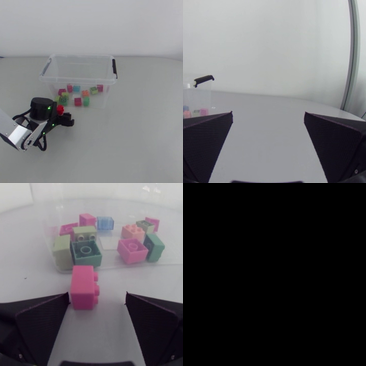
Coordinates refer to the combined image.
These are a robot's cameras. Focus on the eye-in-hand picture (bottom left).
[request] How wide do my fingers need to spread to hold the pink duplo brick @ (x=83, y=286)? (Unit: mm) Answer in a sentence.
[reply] A gripper closing on the pink duplo brick @ (x=83, y=286) needs an opening of about 23 millimeters.
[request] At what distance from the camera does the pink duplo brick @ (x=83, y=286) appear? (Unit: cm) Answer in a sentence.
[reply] The distance between the lens and the pink duplo brick @ (x=83, y=286) is 9.1 centimeters.
